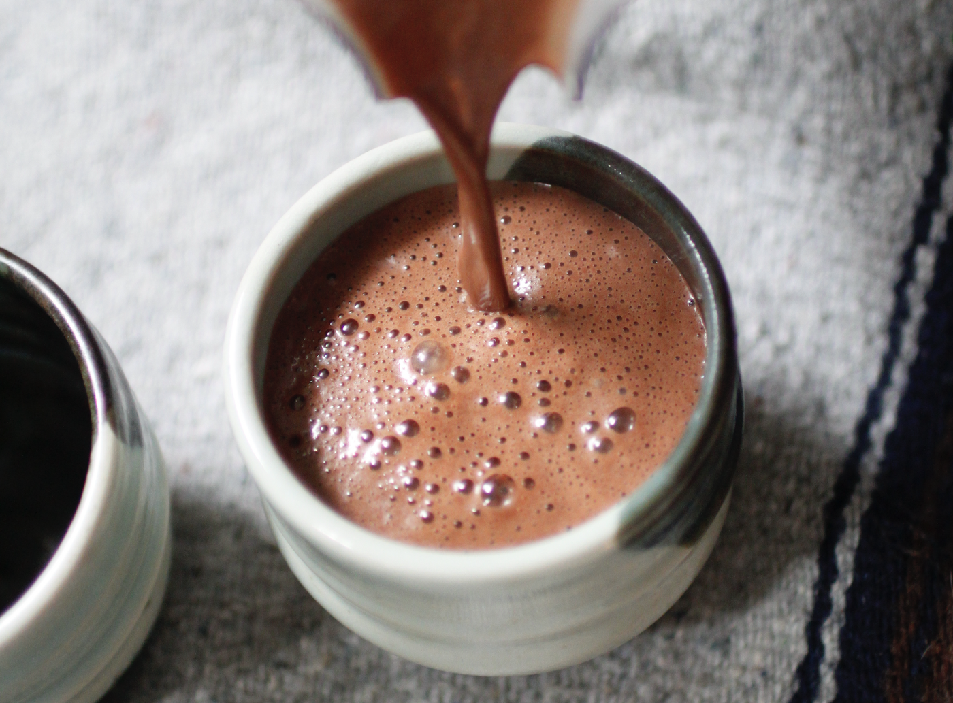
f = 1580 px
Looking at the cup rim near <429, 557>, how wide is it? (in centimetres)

7.9

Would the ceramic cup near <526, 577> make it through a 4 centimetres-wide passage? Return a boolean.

False

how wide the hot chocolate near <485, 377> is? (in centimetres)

7.8

